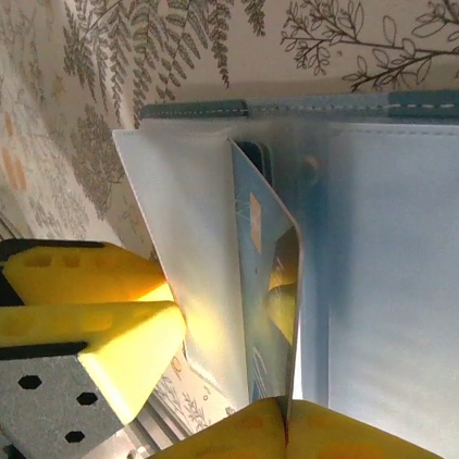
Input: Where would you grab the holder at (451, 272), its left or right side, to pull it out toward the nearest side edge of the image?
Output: Right
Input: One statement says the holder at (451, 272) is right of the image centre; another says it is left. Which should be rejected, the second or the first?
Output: The second
